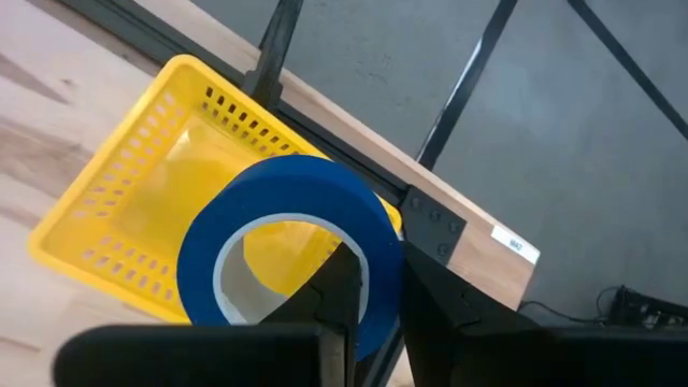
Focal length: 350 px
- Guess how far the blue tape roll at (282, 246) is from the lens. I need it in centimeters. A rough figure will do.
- ~24 centimeters
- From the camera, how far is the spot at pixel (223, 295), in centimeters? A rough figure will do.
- ~10 centimeters
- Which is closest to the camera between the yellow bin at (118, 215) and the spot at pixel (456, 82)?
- the yellow bin at (118, 215)
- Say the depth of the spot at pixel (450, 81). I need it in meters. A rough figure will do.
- ~1.31 meters
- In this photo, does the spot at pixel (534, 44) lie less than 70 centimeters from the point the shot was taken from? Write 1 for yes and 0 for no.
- 0
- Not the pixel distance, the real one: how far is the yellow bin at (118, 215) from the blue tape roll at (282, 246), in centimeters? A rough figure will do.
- ~10 centimeters
